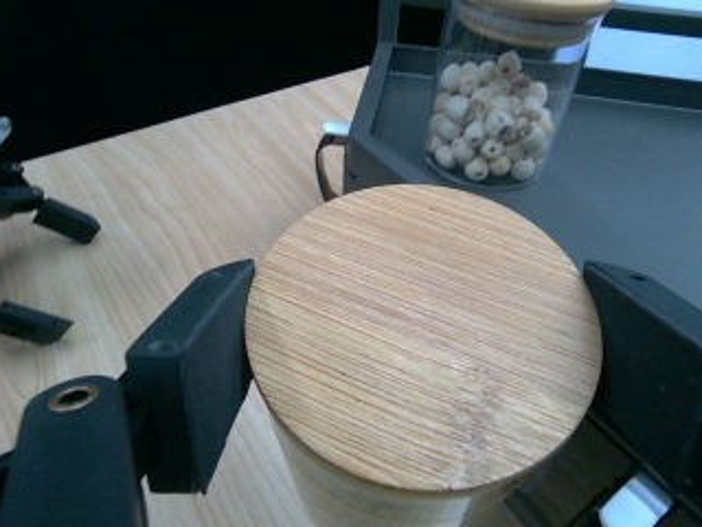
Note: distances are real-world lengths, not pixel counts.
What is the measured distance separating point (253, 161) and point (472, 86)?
296mm

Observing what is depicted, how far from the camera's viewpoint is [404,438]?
0.243ft

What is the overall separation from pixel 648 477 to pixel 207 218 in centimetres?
35.0

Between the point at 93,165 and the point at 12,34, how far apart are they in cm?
74.7

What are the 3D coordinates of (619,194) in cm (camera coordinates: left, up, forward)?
(-13.6, 3.5, 23.4)

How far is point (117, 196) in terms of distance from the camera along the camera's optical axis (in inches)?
16.55

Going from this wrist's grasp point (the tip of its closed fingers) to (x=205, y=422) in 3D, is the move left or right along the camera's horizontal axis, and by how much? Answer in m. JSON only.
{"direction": "left", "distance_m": 0.036}

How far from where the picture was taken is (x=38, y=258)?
37.1 centimetres

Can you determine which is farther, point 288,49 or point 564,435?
point 288,49

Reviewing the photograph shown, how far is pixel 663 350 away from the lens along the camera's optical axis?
72mm

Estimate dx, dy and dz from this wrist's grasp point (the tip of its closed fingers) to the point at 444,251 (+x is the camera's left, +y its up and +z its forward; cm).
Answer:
(-0.5, 0.9, -1.4)

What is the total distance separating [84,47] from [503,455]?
122.2 centimetres

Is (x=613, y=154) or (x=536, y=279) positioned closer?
(x=536, y=279)

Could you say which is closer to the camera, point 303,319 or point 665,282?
point 303,319

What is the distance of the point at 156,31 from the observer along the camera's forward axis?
108.8 centimetres

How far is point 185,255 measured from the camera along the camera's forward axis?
1.226ft

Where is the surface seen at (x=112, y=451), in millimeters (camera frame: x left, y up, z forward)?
(27, -21, 55)

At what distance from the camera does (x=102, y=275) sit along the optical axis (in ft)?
1.18

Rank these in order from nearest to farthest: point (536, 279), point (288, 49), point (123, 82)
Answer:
point (536, 279) → point (123, 82) → point (288, 49)

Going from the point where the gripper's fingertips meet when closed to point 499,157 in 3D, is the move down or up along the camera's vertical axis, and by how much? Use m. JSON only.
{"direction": "up", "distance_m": 0.056}

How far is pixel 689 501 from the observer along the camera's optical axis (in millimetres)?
135

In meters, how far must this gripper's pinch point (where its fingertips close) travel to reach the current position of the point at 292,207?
0.31

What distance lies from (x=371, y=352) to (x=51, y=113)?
122.7cm

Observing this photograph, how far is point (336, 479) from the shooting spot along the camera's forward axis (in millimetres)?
78

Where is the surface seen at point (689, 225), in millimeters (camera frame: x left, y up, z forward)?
(-162, 18, 218)

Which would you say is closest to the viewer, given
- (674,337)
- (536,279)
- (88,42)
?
(674,337)

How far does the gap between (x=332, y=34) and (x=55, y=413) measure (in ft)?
4.72
